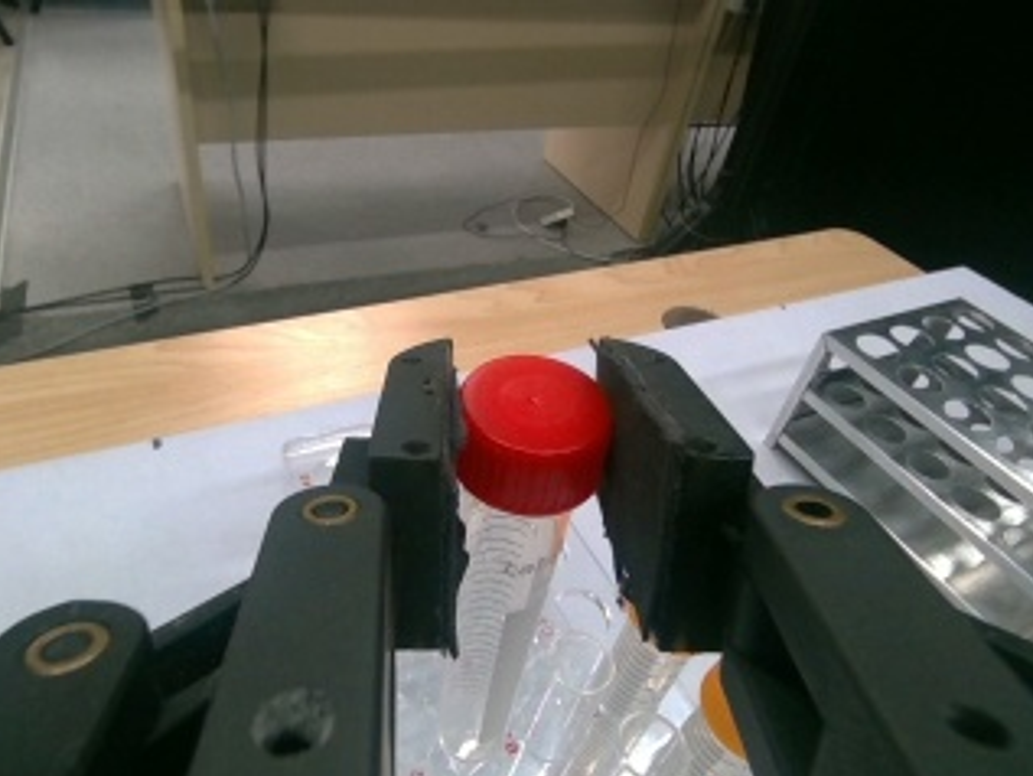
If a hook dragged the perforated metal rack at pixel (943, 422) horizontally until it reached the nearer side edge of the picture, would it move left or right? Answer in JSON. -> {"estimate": "right"}
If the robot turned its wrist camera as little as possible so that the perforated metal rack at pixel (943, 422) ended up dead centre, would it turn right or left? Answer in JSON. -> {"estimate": "right"}
